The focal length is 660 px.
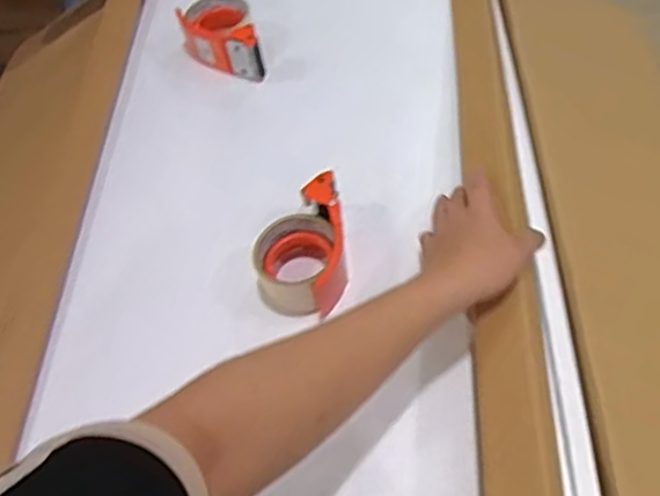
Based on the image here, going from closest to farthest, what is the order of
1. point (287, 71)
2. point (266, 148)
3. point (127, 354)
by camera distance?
point (127, 354) → point (266, 148) → point (287, 71)

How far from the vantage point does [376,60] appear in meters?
0.880

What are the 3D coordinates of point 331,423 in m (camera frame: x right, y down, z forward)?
(0.001, 0.124, 0.465)

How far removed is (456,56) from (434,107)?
0.279 ft

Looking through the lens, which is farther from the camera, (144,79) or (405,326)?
(144,79)

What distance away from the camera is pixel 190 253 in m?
0.711

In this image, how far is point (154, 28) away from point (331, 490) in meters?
0.706

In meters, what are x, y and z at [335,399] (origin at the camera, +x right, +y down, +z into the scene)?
(0.004, 0.105, 0.459)

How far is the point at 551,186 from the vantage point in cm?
93.1

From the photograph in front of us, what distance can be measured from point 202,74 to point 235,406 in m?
0.567

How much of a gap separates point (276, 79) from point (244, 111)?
0.241 feet

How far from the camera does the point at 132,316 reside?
2.183ft

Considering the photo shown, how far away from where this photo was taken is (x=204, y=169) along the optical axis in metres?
0.772

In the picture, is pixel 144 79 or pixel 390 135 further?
pixel 144 79

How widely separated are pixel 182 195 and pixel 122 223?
0.074 metres

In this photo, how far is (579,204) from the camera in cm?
93.9

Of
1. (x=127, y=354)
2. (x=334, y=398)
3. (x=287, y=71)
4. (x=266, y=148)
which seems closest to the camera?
(x=334, y=398)

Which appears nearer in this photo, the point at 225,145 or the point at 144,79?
the point at 225,145

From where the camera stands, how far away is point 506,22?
36.34 inches

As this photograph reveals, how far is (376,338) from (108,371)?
11.42 inches

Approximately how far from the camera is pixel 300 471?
553mm

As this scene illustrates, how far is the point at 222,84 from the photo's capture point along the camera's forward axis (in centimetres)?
85.9

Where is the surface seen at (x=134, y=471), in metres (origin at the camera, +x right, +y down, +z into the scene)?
(-0.099, 0.113, 0.334)
